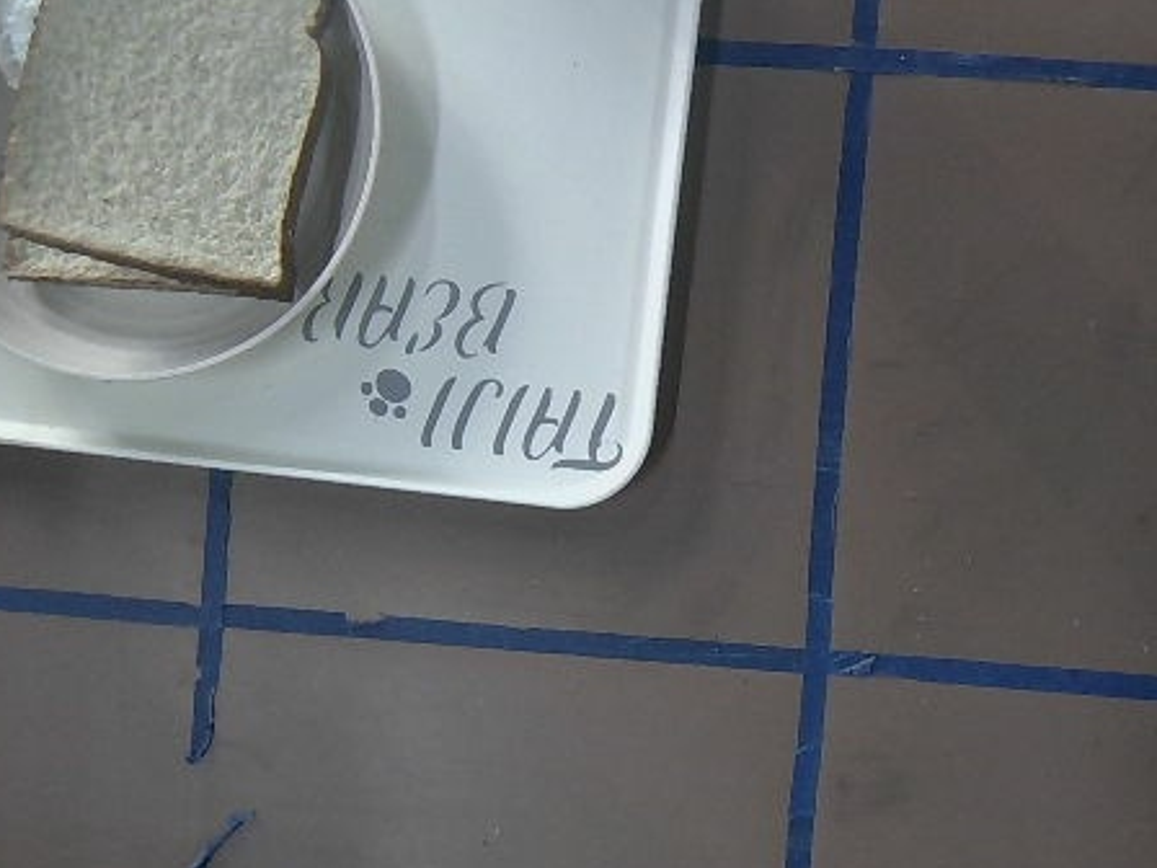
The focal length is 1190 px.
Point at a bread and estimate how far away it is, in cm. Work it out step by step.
Position in the image: (161, 127)
Edges: (27, 66), (315, 116)
Size in pixels = sqrt((315 - 27)^2 + (116 - 66)^2) = 292 px
Real size: about 10.9 cm
Distance = focal length * real size / size in pixels = 1190 * 10.9 / 292 = 44.4 cm
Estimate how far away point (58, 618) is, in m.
0.482
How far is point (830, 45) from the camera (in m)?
0.470
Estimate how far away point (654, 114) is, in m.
0.472
